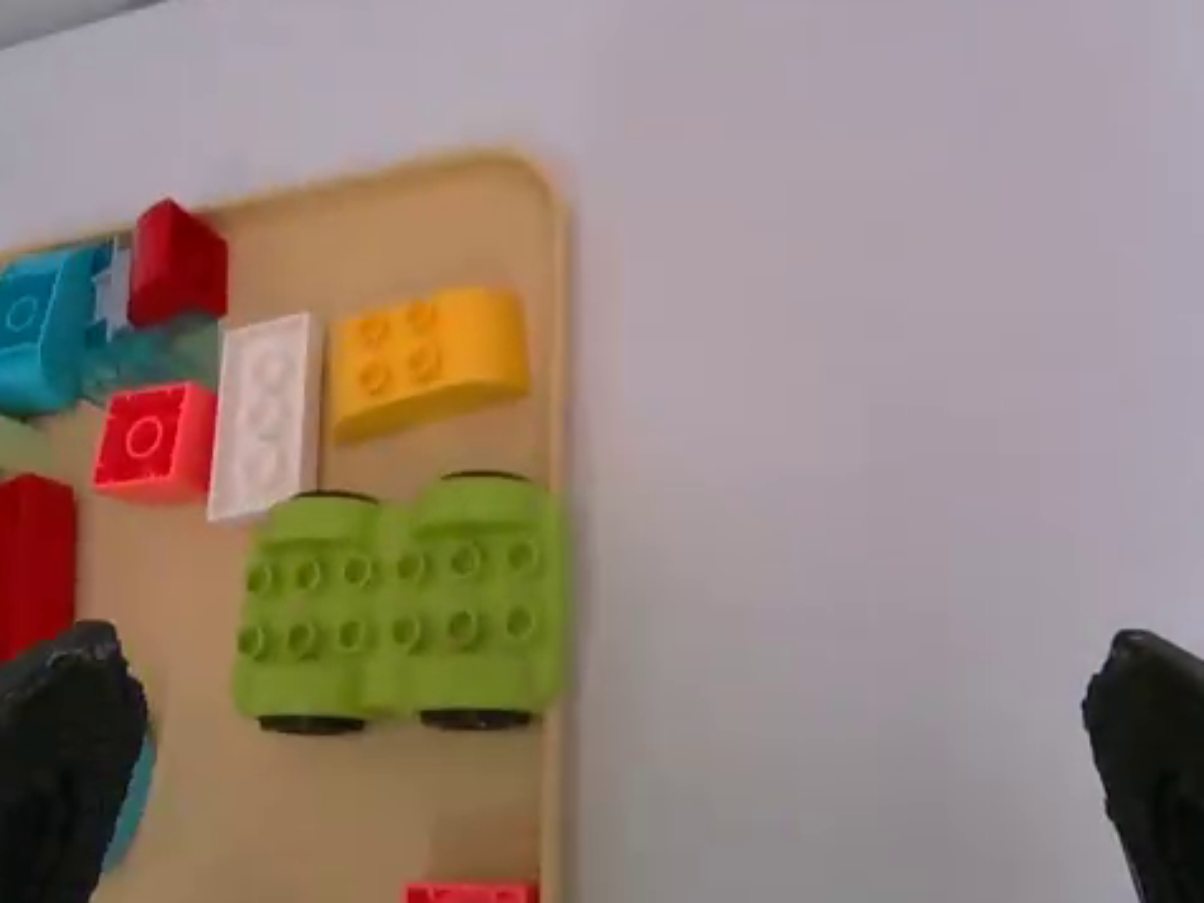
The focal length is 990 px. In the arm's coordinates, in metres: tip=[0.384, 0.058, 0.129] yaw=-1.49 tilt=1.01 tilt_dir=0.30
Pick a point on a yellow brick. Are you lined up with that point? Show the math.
Yellow brick: at (444, 353)
Where the gripper would land if lowered vertically: (845, 800)
Gap right in the picture: about -0.096 m
Gap up in the picture: about 0.117 m
Picture right, in the arm's axes = (cos(yaw), sin(yaw)) = (cos(-1.49), sin(-1.49)) = (0.081, -0.997)
Picture up, in the arm's axes = (-sin(yaw), cos(yaw)) = (0.997, 0.081)
Move = gap right * picture right + gap up * picture up = -0.096 * (0.081, -0.997) + 0.117 * (0.997, 0.081) = (0.109, 0.105) m
New position = tip + move = (0.384, 0.058) + (0.109, 0.105) = (0.493, 0.163) m
Length of the move = sqrt(0.109^2 + 0.105^2) = 0.151 m
Lined up (within 0.02 m)? 0.151 >= 0.02, so no
